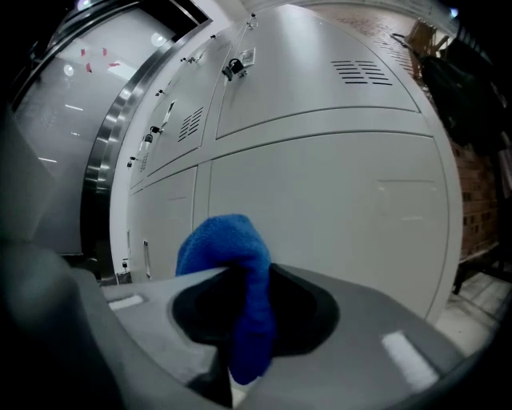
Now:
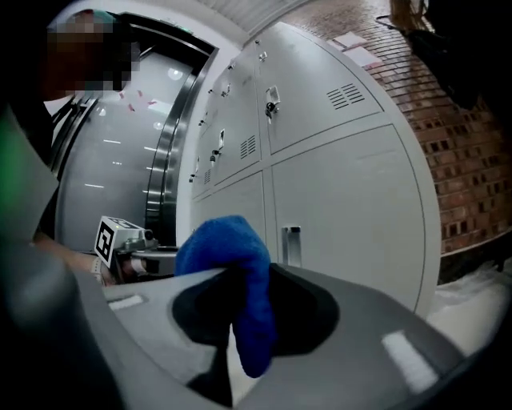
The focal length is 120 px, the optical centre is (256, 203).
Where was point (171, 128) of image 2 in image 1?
[127, 94]
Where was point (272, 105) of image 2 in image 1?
[239, 64]
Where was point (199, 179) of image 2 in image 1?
[138, 164]
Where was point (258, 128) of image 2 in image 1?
[210, 97]
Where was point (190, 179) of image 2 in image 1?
[129, 163]
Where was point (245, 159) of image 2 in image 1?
[182, 143]
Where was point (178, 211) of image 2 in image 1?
[111, 204]
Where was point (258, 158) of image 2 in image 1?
[197, 142]
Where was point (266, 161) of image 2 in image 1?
[207, 150]
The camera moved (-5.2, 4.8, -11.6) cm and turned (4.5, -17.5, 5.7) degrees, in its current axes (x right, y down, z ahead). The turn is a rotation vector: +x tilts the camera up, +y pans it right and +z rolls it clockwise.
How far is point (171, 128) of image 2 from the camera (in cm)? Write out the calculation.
Same point in image 1: (127, 94)
Lens distortion: too large to triangulate
Depth by eye ≈ 78.2 cm
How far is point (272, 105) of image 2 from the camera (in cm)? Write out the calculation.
Same point in image 1: (239, 64)
Lens distortion: too large to triangulate
Depth by eye ≈ 27.6 cm
